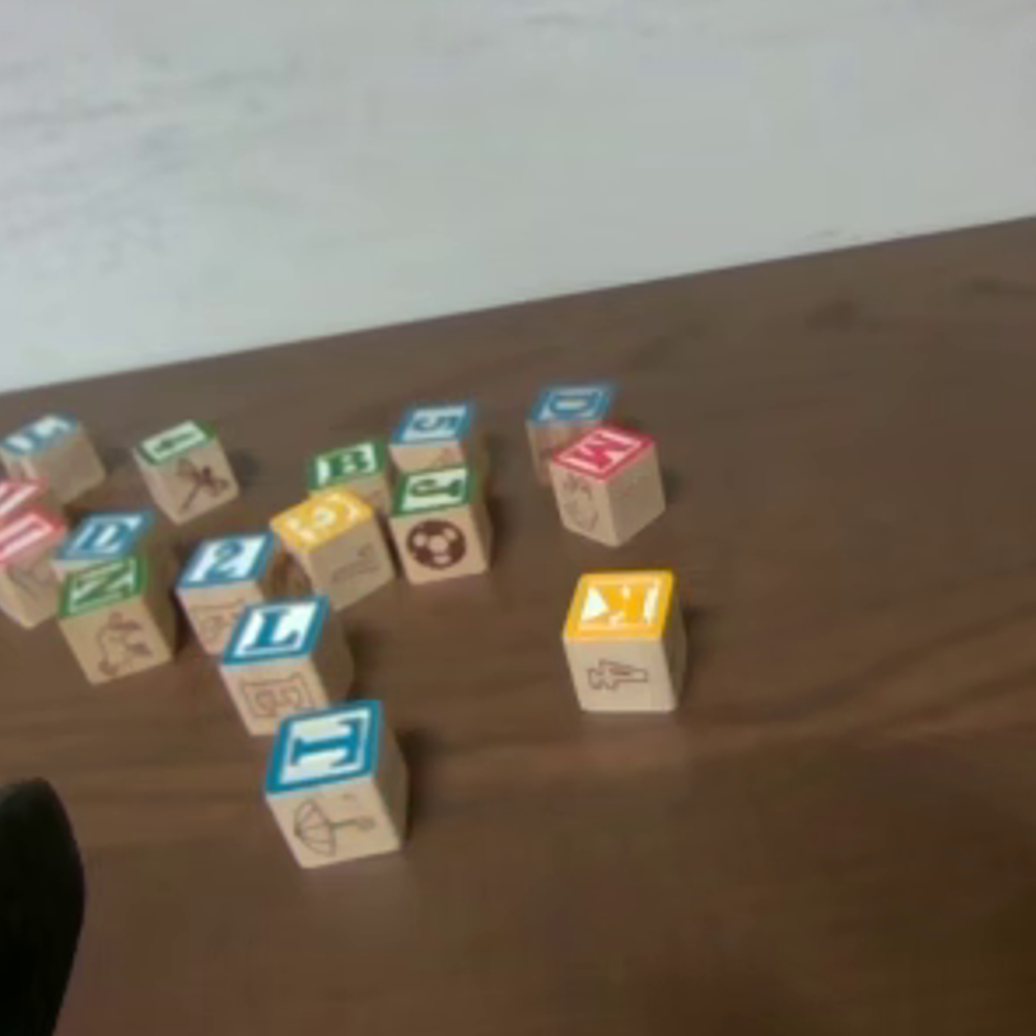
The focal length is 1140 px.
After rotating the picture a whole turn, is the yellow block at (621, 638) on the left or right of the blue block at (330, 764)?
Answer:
Right.
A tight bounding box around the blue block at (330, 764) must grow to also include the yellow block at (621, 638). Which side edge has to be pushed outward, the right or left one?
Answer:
Right.
